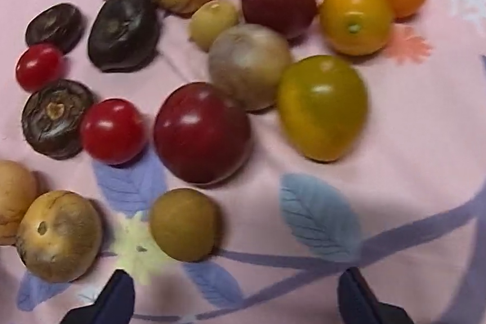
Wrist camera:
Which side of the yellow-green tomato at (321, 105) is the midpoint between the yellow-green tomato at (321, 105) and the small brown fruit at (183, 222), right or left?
Left.

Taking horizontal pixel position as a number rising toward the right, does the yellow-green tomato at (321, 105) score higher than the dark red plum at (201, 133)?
Yes.

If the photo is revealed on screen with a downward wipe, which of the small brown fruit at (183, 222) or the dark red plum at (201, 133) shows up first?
The dark red plum.

